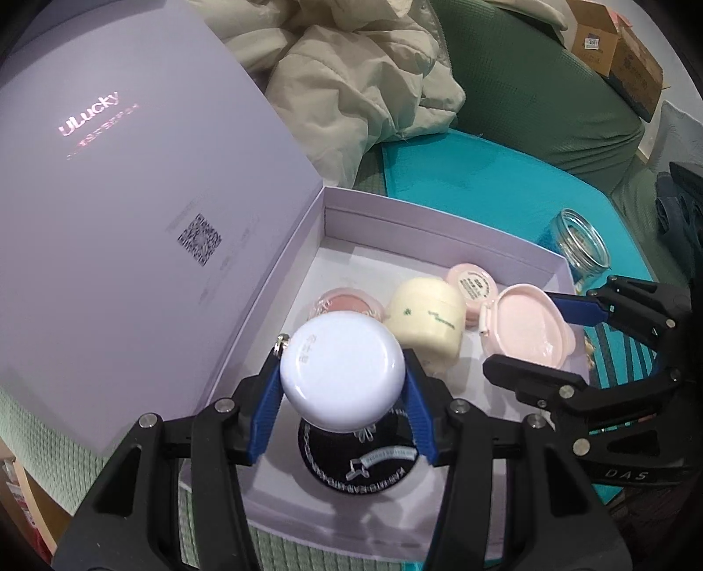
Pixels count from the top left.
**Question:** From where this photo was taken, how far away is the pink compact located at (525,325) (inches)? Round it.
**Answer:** Depth: 5 inches.

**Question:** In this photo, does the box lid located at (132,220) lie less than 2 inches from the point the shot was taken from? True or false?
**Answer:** false

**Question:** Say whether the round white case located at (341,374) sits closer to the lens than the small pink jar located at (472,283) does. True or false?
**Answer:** true

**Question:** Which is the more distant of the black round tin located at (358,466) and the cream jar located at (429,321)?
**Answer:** The cream jar is further.

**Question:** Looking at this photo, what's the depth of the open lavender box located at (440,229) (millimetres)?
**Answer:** Around 209 millimetres.

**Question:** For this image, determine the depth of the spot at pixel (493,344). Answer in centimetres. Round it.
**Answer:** I'd say 12 centimetres.

